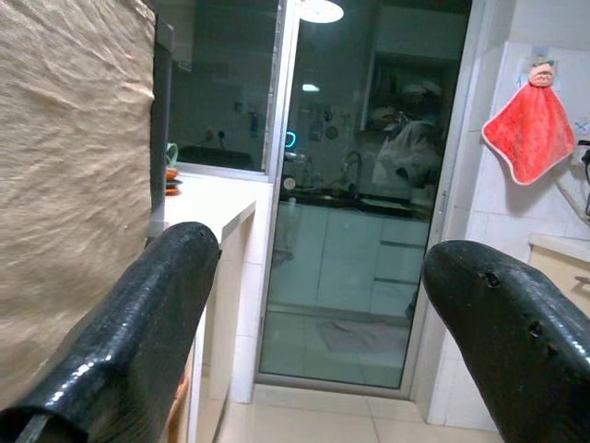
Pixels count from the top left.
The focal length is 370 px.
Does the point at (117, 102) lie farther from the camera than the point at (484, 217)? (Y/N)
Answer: N
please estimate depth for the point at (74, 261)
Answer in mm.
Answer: approximately 338 mm
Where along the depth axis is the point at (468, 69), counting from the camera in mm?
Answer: approximately 1136 mm
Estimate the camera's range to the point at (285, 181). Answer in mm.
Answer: approximately 1249 mm
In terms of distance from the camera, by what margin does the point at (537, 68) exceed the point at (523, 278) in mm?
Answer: approximately 960 mm
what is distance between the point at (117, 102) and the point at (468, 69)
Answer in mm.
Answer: approximately 1089 mm
